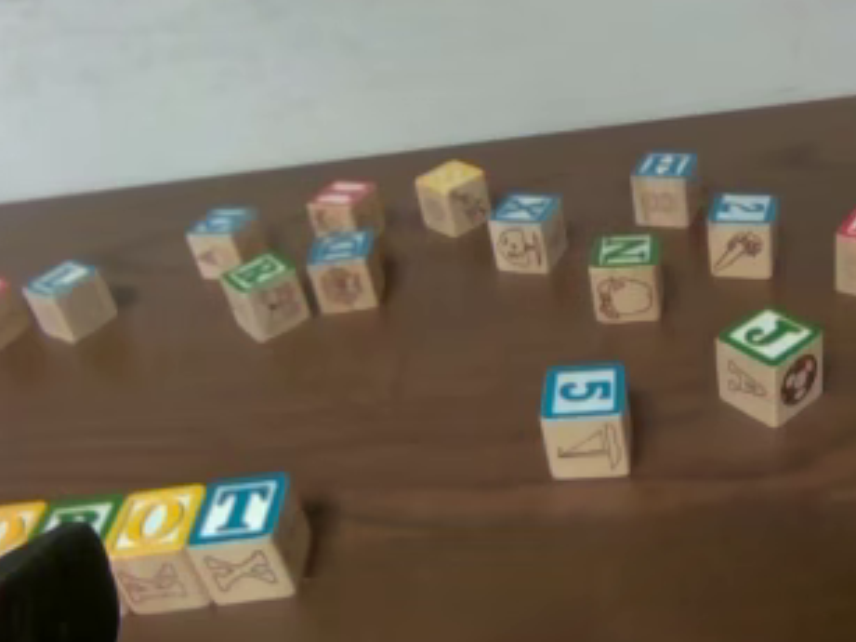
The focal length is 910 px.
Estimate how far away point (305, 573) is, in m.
0.320
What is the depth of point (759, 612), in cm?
27.8
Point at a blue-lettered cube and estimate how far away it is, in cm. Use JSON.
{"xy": [249, 537], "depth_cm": 29.5}
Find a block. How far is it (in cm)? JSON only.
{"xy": [770, 347], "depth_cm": 34.0}
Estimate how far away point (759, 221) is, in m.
0.421
